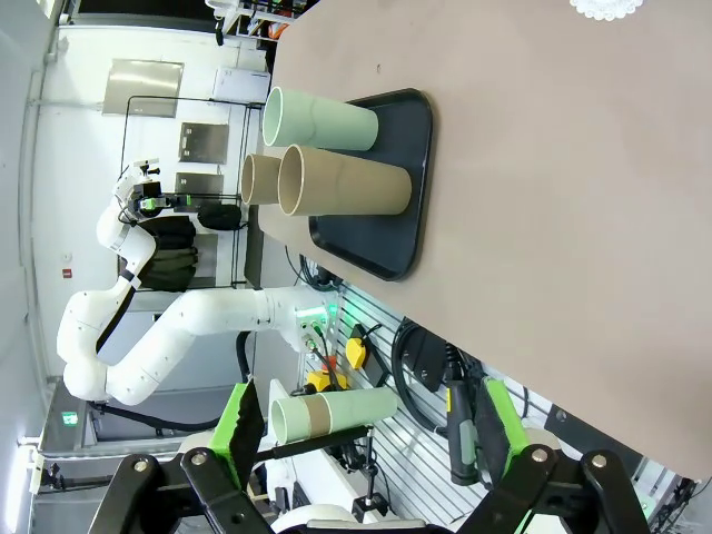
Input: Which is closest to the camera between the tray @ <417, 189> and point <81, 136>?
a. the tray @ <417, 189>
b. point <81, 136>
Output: a
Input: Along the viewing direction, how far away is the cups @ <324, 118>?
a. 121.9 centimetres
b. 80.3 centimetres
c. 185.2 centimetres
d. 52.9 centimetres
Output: d
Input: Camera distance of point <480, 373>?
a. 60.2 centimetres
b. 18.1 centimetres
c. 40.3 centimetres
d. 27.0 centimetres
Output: a
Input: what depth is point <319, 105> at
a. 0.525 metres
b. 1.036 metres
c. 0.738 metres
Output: a
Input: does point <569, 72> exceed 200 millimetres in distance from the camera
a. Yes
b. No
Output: a
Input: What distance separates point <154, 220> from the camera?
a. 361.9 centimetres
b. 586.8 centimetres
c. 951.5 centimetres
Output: a
